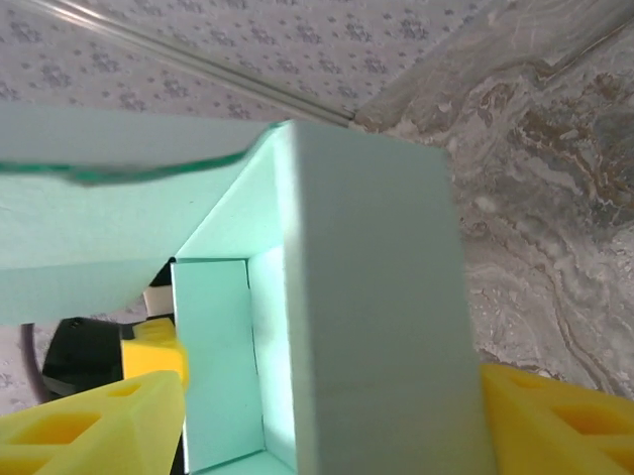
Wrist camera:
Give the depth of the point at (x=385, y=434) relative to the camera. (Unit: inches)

Its depth is about 2.6 in.

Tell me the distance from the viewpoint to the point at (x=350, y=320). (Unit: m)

Roughly 0.069 m from the viewpoint.

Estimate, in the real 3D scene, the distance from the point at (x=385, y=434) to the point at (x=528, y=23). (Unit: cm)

Roughly 47.8 cm.

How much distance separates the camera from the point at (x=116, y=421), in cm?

Its depth is about 6.8 cm.

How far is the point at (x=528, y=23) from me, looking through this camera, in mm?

409 mm, roughly.

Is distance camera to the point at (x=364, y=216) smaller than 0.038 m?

no

